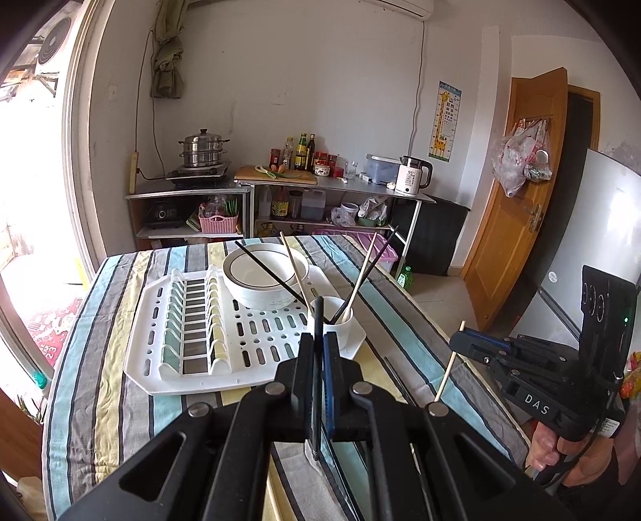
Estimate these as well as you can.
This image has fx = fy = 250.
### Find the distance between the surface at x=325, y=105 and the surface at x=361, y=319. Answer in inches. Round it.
approx. 60 in

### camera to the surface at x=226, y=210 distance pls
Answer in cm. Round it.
approx. 124 cm

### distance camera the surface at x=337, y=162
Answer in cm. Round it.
approx. 159 cm

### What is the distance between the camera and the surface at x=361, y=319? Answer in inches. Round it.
approx. 18 in

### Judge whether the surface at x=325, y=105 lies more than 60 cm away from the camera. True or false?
true

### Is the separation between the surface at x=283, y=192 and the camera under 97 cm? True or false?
false

